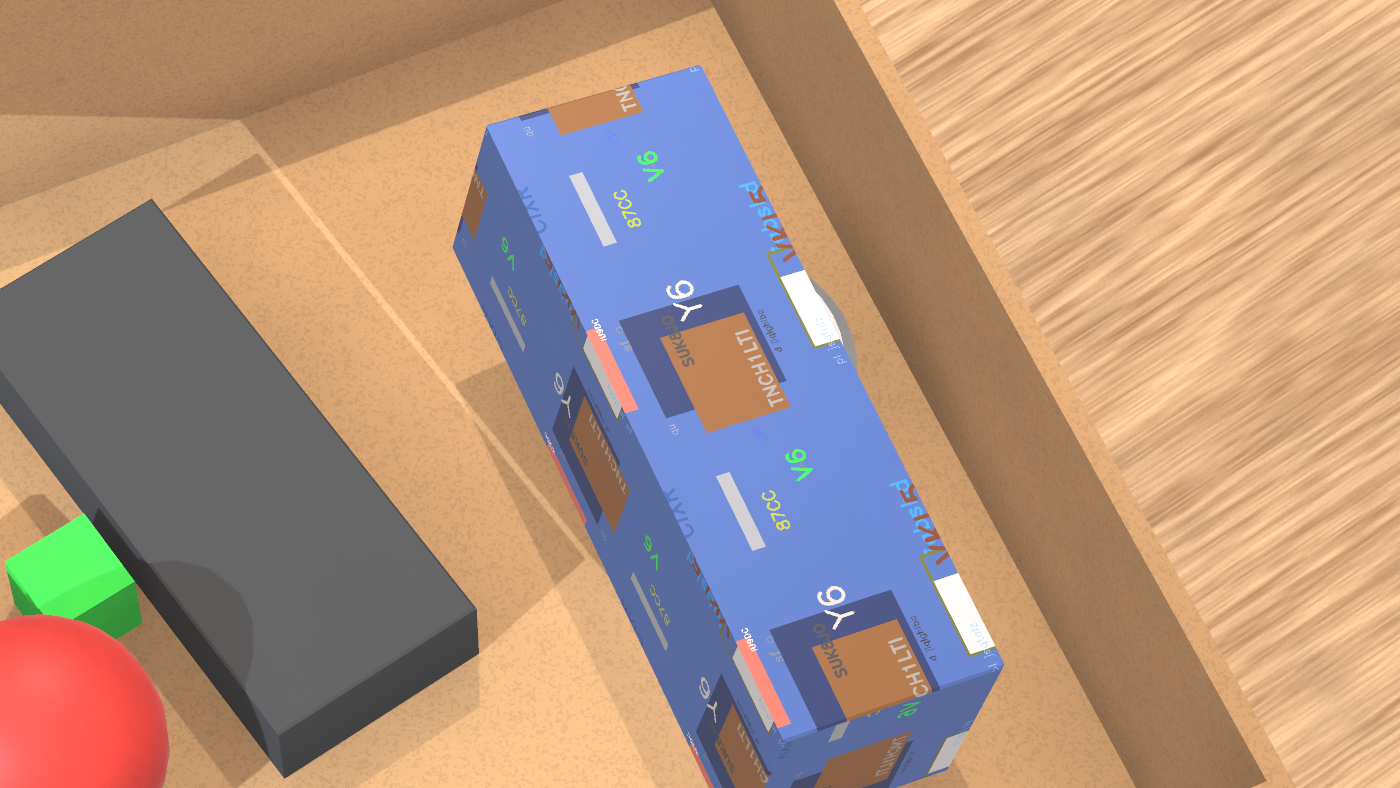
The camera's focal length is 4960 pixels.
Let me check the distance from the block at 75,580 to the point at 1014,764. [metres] 0.29 m
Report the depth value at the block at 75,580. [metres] 1.50 m
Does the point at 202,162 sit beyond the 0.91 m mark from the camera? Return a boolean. true
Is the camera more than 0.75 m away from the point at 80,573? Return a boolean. true
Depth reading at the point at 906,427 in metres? 1.56 m
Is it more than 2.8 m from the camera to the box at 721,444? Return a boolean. false
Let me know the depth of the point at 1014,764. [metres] 1.50 m
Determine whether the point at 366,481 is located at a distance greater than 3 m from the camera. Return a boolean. false
